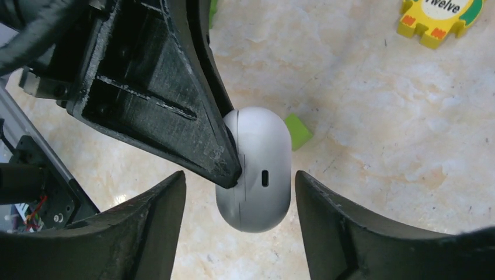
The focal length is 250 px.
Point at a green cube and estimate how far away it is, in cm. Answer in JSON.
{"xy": [301, 134], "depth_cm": 22.7}
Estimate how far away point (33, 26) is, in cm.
8.6
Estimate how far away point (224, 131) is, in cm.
11.6
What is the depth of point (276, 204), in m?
0.124
